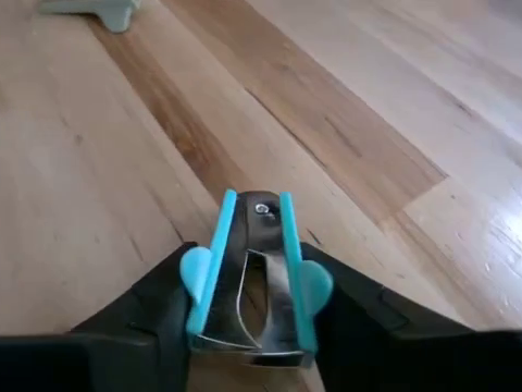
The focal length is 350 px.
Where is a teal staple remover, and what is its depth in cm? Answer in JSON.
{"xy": [255, 245], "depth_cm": 9.7}
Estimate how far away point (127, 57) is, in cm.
14.7
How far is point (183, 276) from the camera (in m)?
0.082
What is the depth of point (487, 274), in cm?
11.0
